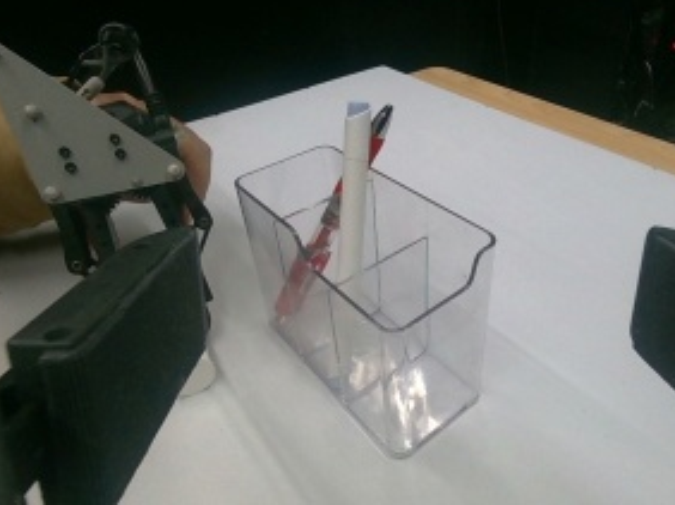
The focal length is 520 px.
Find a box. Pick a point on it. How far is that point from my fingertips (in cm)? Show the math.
Where the fingertips would meet: at (404, 248), depth ≈ 11.2 cm
Box: at (420, 326), depth ≈ 20.2 cm
Ahead = object depth - fingertip depth = 20.2 - 11.2 = 9.0 cm
Right of the fingertips ≈ 1.3 cm
Down from the fingertips ≈ 3.6 cm
Straight-line distance = √(ahead² + right² + down²) = √(9.0² + 1.3² + 3.6²) = 9.8 cm
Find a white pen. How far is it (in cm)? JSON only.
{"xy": [353, 197], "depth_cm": 25.5}
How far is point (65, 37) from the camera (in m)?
0.96
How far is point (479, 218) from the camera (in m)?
0.41
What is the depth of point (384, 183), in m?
0.27
